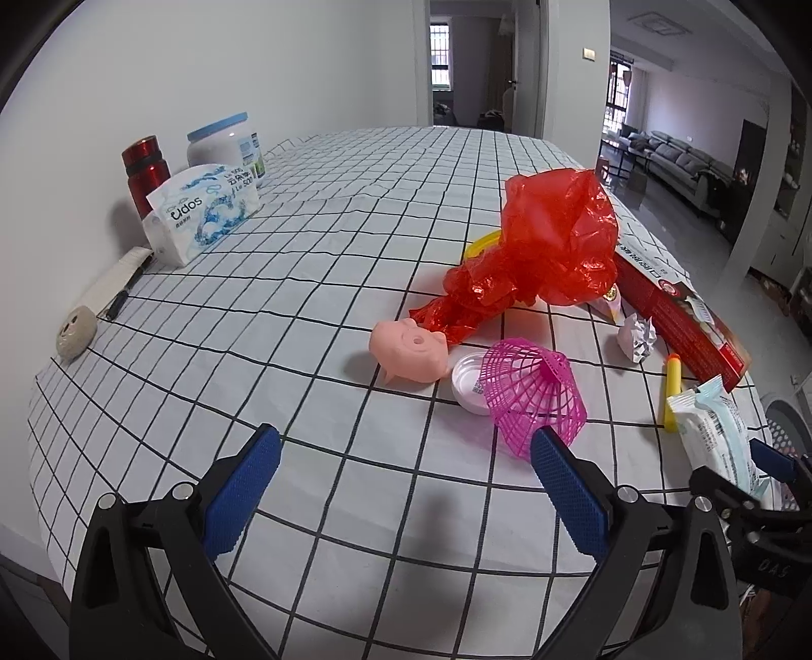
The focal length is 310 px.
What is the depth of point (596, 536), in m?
0.057
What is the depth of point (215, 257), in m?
0.322
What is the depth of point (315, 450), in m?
0.162
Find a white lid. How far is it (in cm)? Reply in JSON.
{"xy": [470, 381], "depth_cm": 18.6}
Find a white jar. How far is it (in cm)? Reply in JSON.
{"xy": [226, 147], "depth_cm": 38.9}
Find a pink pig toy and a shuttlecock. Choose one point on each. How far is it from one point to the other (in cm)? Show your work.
Pink pig toy: at (411, 351), depth ≈ 17.5 cm
Shuttlecock: at (533, 396), depth ≈ 17.5 cm
Gap in the image plane ≈ 7.9 cm
Depth gap = 17.5 - 17.5 = 0.0 cm
Distance = sqrt(gap in the image plane^2 + depth gap^2) = sqrt(7.9^2 + 0.0^2) = 7.9 cm
